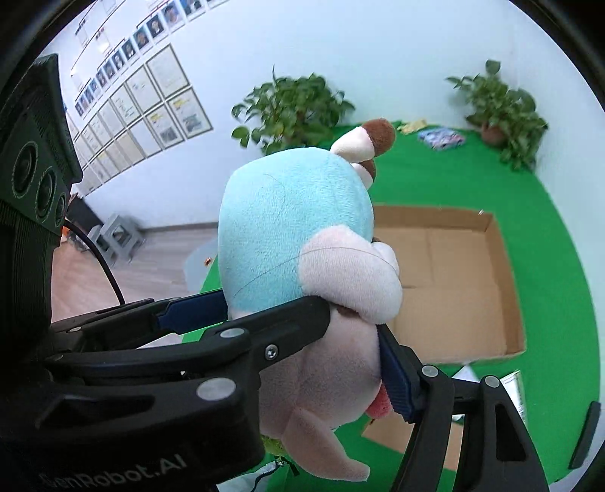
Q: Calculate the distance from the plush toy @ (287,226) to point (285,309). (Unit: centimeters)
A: approximately 3.7 cm
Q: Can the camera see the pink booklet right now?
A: no
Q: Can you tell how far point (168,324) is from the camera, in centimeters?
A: approximately 10.5 cm
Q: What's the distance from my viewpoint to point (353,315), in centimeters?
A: approximately 9.7 cm
